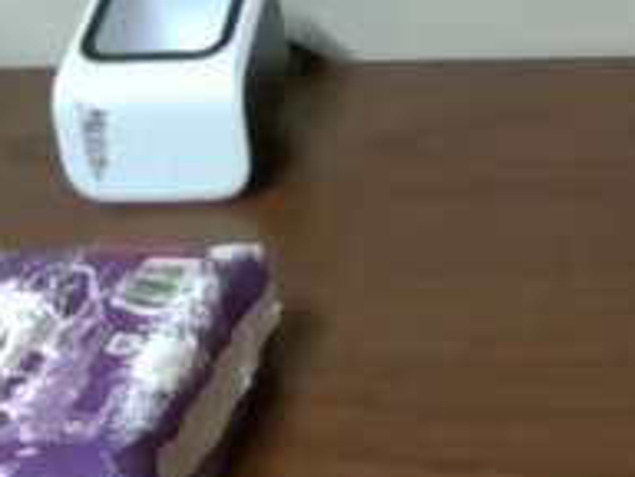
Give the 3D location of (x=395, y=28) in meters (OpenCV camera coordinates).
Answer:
(0.047, -0.121, 0.618)

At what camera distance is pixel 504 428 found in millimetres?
354

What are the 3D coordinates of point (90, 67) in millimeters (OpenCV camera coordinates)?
(-97, -76, 506)

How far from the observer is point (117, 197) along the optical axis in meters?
0.527

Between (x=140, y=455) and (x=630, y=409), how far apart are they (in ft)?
0.520

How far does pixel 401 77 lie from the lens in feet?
1.997

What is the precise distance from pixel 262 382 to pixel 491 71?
272mm

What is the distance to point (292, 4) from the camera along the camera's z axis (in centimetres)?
62.8

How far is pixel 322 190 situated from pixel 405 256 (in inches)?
3.00

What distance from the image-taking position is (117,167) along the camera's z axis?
519mm

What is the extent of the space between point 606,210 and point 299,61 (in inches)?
9.84

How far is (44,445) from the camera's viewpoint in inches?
11.81

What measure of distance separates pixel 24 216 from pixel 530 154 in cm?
23.8

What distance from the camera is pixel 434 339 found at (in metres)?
0.401

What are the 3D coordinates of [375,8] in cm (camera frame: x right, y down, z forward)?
(3.5, -13.1, 61.5)

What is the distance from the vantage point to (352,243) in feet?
1.536

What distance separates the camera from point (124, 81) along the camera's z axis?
1.639 feet

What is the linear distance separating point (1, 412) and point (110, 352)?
0.107 feet
